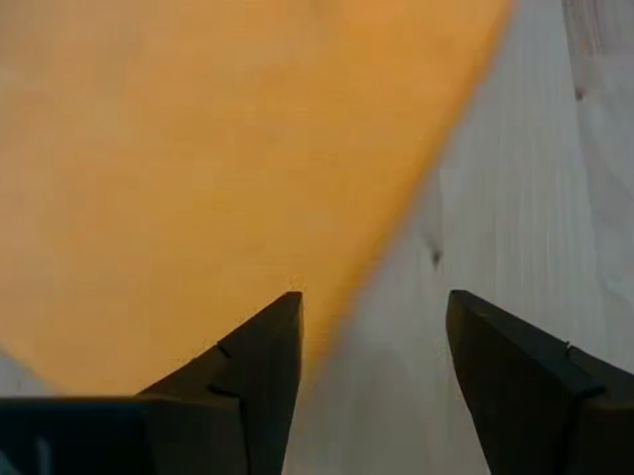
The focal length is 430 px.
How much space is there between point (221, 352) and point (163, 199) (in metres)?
0.09

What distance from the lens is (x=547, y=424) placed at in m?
0.06

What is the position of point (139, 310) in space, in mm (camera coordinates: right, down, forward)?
(-57, 24, 140)

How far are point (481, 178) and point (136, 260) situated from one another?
11.6 centimetres

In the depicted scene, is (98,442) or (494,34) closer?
(98,442)

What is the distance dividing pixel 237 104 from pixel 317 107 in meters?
0.03

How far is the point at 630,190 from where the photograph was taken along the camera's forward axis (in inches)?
4.91

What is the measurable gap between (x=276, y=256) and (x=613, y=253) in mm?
100

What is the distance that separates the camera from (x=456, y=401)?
115 mm

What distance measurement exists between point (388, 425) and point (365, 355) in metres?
0.02

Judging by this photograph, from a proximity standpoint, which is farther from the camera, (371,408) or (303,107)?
(303,107)

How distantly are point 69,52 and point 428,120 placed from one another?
14.5cm

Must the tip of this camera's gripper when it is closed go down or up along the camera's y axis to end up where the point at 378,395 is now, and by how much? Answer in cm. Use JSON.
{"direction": "down", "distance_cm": 2.4}

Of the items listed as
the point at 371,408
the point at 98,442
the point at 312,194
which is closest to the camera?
the point at 98,442

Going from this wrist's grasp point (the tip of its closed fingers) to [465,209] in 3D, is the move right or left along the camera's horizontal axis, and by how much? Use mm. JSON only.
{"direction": "right", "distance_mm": 32}

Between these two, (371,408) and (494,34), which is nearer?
(371,408)

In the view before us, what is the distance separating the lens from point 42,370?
0.457 ft

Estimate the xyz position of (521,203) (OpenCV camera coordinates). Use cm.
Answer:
(6.3, -1.0, 12.9)

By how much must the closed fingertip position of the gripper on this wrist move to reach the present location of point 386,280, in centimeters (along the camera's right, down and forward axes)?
(0.7, -0.7, 2.0)

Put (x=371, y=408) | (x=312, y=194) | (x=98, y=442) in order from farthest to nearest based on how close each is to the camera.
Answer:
(x=312, y=194)
(x=371, y=408)
(x=98, y=442)

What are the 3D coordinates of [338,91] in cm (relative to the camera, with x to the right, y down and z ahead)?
(0.8, -5.1, 15.1)

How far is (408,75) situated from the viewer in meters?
0.15

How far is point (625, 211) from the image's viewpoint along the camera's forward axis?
0.12 meters

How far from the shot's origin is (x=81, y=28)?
0.18m

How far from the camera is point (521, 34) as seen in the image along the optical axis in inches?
5.78

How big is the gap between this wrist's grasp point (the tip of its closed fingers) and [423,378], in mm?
26

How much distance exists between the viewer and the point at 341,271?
0.13 meters
